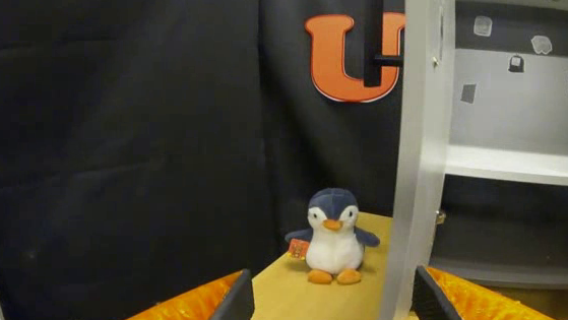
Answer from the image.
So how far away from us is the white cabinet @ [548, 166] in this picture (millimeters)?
370
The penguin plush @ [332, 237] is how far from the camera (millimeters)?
652
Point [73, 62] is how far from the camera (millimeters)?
617
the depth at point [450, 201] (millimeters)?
655
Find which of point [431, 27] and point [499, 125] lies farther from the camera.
point [499, 125]
